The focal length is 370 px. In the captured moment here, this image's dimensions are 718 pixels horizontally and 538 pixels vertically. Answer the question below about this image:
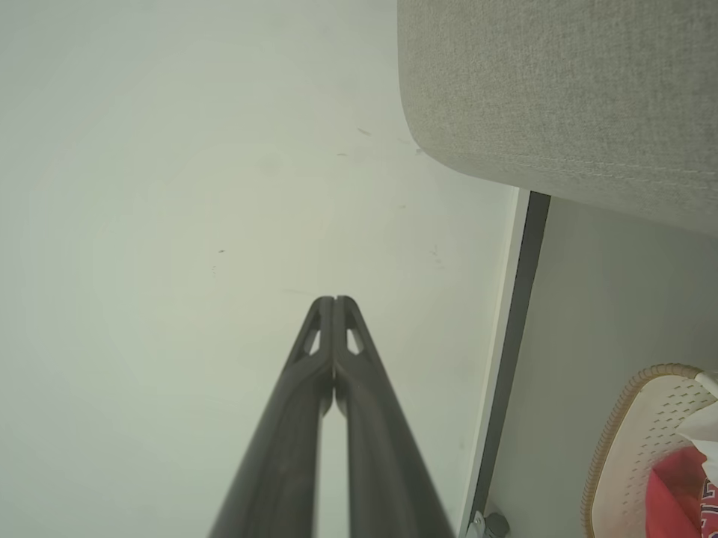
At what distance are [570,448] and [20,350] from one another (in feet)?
3.404

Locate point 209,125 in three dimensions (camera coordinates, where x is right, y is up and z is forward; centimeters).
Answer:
(-22.1, 21.1, 54.8)

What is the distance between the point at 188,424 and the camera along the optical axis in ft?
2.434

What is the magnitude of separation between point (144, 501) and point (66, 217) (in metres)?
0.685

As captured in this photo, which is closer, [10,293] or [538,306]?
[10,293]

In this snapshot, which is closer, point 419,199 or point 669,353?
point 669,353

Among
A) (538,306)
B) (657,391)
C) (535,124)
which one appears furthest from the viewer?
(538,306)

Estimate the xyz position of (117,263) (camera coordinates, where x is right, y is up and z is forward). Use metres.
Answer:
(-0.403, 0.010, 0.596)

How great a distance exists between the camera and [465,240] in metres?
0.685

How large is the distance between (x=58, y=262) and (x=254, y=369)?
38.1cm

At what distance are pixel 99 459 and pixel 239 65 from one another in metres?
0.832

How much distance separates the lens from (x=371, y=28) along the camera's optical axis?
536 millimetres

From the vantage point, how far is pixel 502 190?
0.656m

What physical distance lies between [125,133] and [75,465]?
0.713 m

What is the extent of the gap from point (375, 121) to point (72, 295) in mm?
583

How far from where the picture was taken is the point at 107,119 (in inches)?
20.50

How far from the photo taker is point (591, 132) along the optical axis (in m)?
0.177

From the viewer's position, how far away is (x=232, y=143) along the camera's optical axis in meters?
0.562

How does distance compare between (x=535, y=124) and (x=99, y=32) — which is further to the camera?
(x=99, y=32)

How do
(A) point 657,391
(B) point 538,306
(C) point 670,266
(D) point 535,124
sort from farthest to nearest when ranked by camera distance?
1. (B) point 538,306
2. (C) point 670,266
3. (A) point 657,391
4. (D) point 535,124

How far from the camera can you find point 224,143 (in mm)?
560

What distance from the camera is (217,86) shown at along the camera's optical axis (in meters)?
0.531

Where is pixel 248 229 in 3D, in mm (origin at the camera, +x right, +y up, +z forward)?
(-186, 66, 613)
